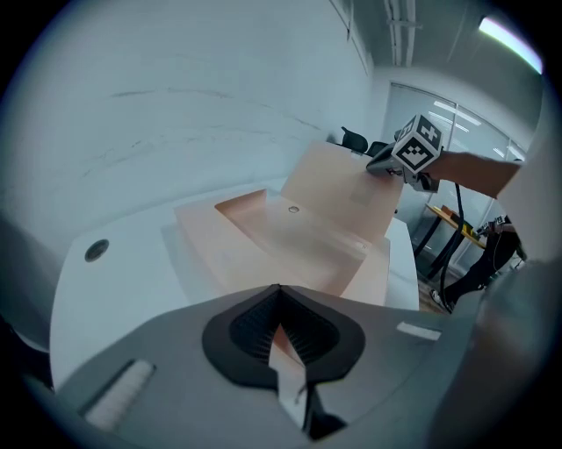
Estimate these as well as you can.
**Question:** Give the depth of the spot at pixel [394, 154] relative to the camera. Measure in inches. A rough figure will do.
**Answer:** 9 in.

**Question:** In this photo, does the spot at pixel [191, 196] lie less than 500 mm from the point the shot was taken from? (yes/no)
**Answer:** Yes.

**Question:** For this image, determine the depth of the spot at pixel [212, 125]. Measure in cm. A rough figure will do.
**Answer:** 32 cm.

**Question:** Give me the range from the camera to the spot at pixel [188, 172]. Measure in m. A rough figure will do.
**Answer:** 0.34 m.

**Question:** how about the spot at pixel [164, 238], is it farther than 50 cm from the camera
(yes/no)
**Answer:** No.

